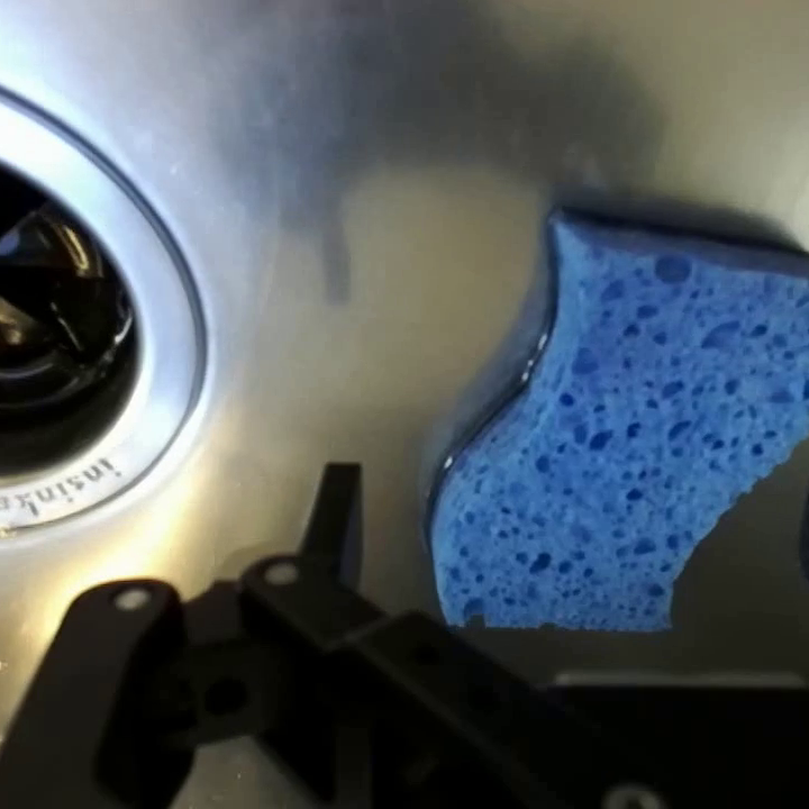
Would you say the blue sponge is wider than 5 inches? no
How far is the blue sponge from where the picture was taken? 7.4 inches
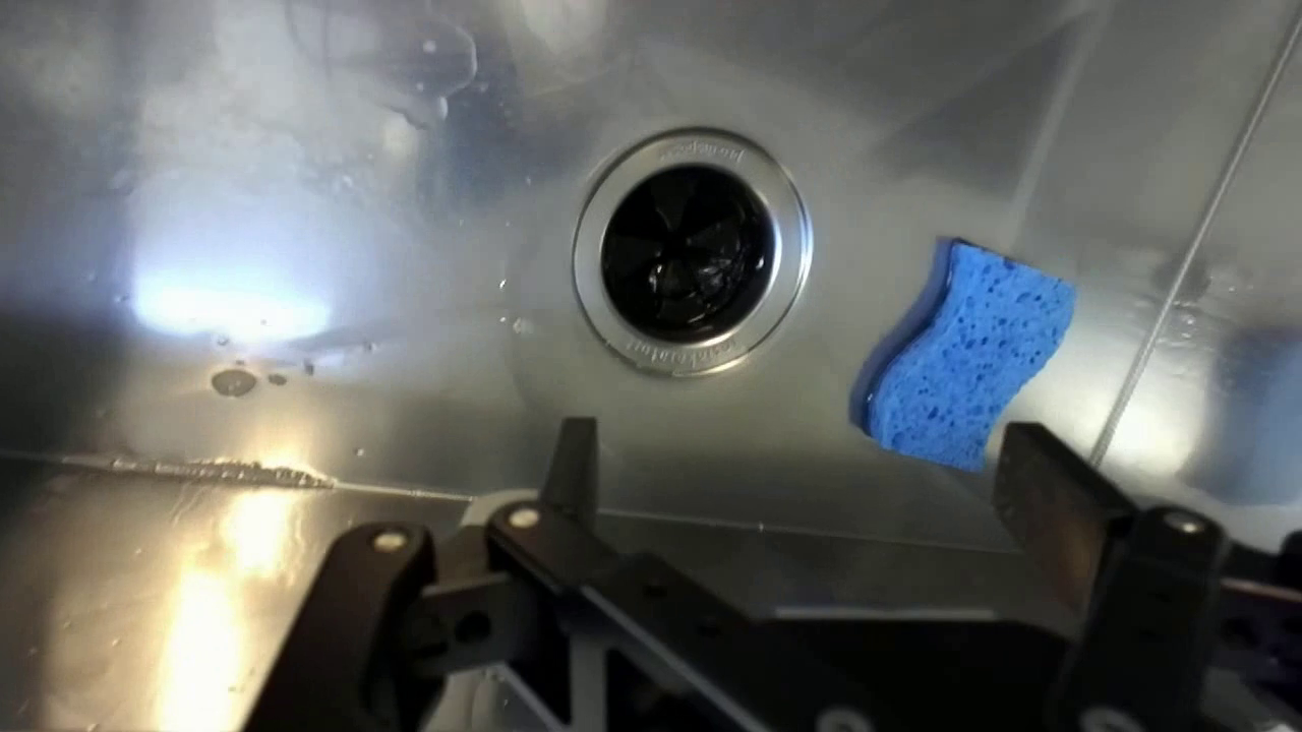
Would you say the drain is wider than 3 inches? yes
How far is the drain from where the picture was taken? 15.5 inches
